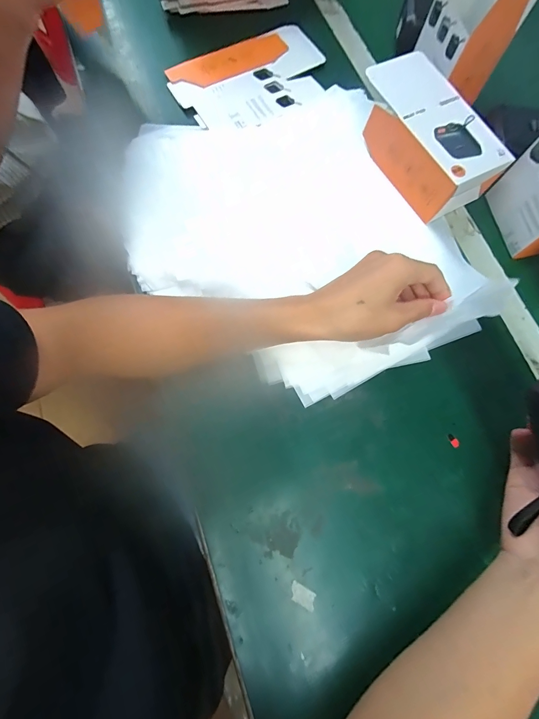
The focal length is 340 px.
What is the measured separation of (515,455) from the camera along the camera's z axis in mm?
326

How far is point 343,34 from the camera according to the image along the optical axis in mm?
554

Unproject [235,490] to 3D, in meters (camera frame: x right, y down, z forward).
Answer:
(-0.034, 0.131, 0.338)

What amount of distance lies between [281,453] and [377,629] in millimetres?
173

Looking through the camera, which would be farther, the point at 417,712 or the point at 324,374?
the point at 324,374

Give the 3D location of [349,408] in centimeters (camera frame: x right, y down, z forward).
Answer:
(8.6, 5.3, 36.4)

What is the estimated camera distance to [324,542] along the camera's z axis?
32.2 cm

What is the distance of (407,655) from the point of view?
0.28 m

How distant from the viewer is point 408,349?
38.1 centimetres

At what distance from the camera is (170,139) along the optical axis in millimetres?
454

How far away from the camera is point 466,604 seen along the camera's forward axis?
11.03 inches

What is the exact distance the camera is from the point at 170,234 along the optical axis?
607 mm

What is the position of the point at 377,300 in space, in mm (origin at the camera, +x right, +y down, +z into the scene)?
(98, -53, 305)

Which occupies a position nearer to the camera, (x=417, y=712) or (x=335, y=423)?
(x=417, y=712)

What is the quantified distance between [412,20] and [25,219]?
0.68 meters

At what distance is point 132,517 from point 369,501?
0.24 m

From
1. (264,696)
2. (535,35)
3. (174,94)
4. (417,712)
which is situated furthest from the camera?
(535,35)

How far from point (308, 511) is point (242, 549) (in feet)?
0.23

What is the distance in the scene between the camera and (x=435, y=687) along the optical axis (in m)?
0.24

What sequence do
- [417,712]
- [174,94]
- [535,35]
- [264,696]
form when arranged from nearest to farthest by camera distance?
1. [417,712]
2. [264,696]
3. [174,94]
4. [535,35]

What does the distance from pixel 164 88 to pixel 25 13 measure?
19.6 cm

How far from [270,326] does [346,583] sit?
24.9 centimetres

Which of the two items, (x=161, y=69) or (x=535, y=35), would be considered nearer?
(x=161, y=69)
